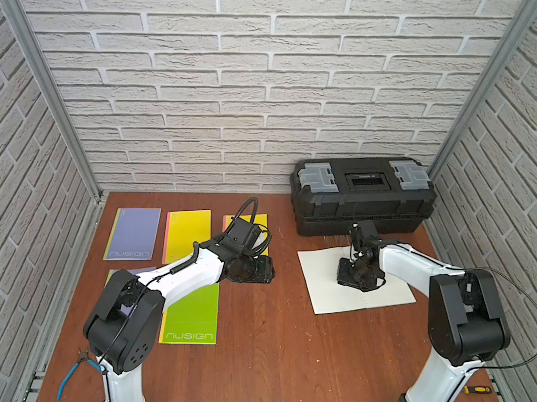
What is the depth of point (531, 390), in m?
0.799
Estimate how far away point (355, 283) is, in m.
0.881
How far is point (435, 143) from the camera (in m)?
1.104
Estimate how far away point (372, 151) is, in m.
1.134
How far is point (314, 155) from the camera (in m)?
1.151
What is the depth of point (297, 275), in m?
1.022
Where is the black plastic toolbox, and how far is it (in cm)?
(330, 195), 99.5 cm
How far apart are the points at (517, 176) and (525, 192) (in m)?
0.049
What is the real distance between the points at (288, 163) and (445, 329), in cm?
77.1
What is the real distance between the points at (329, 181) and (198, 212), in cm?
45.6
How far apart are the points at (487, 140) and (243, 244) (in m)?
0.761
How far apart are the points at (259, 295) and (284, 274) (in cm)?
10.7
